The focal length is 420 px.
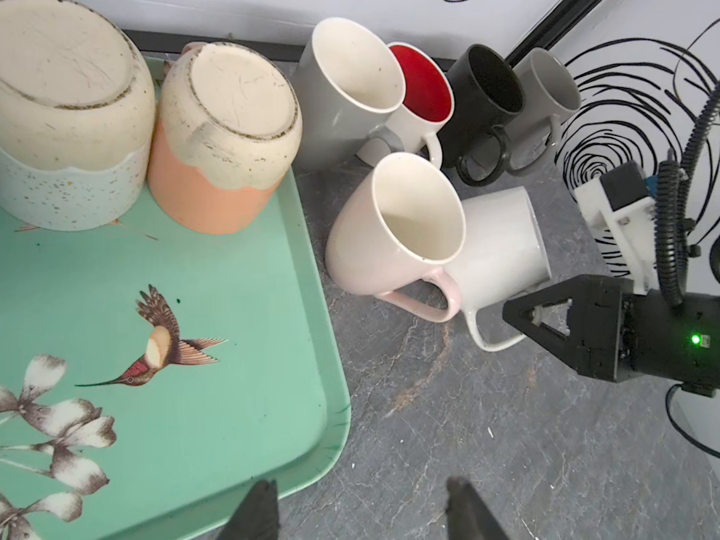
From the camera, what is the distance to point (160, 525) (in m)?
0.239

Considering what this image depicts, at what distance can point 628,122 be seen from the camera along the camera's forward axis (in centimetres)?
59.6

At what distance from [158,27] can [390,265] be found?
0.300m

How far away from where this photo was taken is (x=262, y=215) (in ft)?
1.118

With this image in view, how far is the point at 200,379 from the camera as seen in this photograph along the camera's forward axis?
0.908 ft

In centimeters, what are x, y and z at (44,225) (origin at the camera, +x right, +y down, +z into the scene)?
(-19.0, -2.6, 25.6)

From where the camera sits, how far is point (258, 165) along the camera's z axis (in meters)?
0.253

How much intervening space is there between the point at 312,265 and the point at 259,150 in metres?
0.107

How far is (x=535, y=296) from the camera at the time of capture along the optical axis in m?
0.346

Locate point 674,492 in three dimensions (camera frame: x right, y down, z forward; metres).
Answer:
(0.363, 0.239, 0.496)

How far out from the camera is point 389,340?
1.204 ft

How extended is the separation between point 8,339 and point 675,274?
38.2 cm

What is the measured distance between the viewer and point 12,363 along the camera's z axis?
232 millimetres

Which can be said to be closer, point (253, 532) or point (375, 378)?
point (253, 532)

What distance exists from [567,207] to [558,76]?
0.602ft

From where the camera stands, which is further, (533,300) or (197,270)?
(533,300)

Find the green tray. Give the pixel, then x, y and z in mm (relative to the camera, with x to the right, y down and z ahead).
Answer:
[220,447], at (-87, 104, 270)

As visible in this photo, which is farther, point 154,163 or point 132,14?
point 132,14
